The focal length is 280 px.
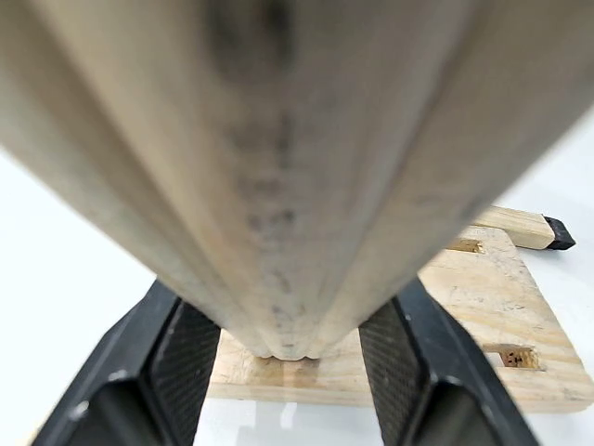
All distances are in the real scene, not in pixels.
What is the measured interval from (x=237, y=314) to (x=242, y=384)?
0.170 feet

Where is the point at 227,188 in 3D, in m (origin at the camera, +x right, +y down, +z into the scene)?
(-0.009, -0.007, 0.038)

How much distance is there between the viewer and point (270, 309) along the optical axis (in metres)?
0.06

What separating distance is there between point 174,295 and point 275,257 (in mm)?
30

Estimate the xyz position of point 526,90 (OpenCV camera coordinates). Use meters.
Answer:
(0.024, -0.016, 0.030)

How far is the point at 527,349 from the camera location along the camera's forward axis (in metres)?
0.13

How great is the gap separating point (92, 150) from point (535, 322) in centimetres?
19.2

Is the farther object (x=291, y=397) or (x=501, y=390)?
(x=291, y=397)

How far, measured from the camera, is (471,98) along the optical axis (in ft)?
0.10

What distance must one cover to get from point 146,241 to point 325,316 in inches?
1.69

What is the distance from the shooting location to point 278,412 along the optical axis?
12.0cm

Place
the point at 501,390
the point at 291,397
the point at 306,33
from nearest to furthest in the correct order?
1. the point at 306,33
2. the point at 501,390
3. the point at 291,397

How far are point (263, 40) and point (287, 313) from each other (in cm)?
5.3

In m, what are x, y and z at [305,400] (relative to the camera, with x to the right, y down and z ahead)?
(0.003, 0.062, 0.108)

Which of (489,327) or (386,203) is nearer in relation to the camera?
(386,203)

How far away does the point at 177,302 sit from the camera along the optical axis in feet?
0.21

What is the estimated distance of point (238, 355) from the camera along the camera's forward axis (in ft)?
0.36

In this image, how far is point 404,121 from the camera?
0.03 meters

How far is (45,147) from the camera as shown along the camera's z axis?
0.108ft

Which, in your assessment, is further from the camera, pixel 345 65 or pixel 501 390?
pixel 501 390

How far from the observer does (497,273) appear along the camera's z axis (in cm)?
15.5

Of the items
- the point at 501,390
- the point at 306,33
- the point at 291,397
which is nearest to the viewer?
the point at 306,33
